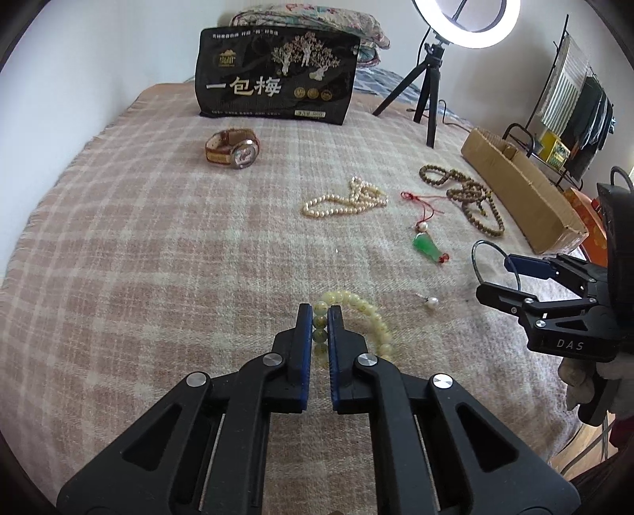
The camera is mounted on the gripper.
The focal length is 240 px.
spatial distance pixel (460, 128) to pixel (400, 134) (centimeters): 32.7
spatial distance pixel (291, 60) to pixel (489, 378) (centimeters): 42.9
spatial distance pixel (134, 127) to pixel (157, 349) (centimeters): 35.8
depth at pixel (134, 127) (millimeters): 271
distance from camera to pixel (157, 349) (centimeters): 11.5
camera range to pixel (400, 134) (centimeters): 37.5
